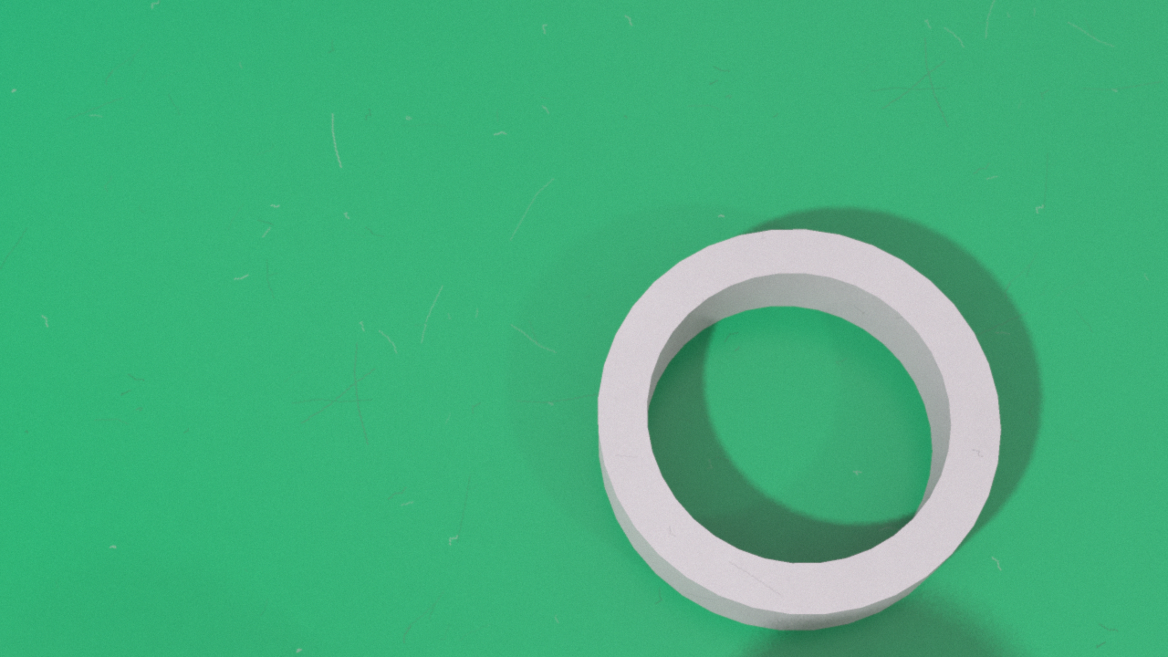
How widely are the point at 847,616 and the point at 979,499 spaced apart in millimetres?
43

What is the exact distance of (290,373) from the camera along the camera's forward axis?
1.386ft

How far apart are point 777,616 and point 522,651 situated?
0.216 feet

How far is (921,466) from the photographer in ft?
1.35

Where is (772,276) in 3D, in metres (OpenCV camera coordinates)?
(0.049, -0.013, 0.406)

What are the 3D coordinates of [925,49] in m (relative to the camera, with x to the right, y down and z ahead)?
(0.099, -0.081, 0.453)

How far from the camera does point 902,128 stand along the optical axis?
44.5 centimetres

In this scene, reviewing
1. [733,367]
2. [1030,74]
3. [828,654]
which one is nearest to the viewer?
[828,654]

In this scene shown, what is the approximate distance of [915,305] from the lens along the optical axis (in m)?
0.40

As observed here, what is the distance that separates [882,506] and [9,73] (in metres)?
0.28

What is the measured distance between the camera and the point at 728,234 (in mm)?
435

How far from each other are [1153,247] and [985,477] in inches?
3.73

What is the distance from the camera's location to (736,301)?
41.7 cm

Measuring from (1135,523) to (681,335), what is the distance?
12.7cm

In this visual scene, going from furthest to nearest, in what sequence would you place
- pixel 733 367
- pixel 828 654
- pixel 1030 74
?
pixel 1030 74, pixel 733 367, pixel 828 654

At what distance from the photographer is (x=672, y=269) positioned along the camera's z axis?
15.95 inches

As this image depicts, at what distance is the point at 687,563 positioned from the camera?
37.9cm

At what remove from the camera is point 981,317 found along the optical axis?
1.394 feet

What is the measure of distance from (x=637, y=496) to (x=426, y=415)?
0.07 m

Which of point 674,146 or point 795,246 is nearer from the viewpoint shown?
point 795,246

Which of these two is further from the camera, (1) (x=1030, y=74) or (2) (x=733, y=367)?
(1) (x=1030, y=74)

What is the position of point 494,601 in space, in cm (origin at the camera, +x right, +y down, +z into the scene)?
(-2.3, 7.0, 40.1)
